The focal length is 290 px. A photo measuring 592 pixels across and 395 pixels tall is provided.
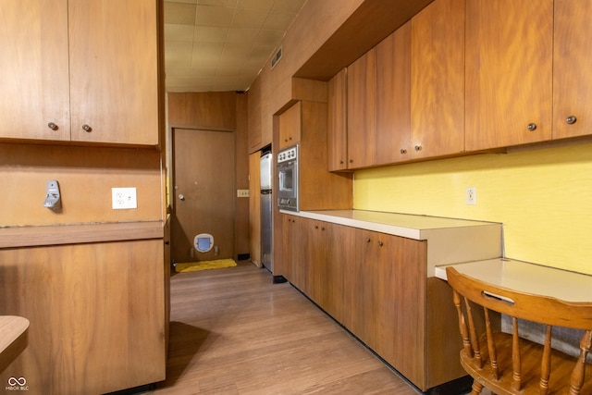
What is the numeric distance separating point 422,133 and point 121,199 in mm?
1909

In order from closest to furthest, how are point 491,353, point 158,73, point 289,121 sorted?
point 491,353
point 158,73
point 289,121

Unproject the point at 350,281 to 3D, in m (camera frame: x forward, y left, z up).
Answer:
(2.09, -0.39, -0.61)

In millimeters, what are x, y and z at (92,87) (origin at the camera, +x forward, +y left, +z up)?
(1474, 1043, 563)

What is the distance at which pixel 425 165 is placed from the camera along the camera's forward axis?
2170 mm

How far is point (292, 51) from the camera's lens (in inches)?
108

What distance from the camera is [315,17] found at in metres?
2.27

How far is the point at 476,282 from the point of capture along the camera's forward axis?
1012 millimetres

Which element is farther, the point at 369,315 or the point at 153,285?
the point at 369,315

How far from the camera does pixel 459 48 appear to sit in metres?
1.57

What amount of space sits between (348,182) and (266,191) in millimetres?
1193

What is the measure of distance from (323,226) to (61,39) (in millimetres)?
2014

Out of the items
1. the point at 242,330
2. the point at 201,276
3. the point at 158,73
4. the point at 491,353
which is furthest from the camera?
the point at 201,276

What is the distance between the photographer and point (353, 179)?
3.06m

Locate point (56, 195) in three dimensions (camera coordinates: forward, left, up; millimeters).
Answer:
(1612, 1338, 10)

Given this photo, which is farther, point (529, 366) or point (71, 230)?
point (71, 230)

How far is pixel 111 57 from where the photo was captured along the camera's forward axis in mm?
1492

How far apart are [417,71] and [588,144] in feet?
3.14

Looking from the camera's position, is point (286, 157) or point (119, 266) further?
point (286, 157)

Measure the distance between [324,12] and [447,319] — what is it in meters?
2.19

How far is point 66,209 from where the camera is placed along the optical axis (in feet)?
5.42

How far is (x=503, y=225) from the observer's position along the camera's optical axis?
164 cm

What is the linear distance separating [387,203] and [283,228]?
50.9 inches
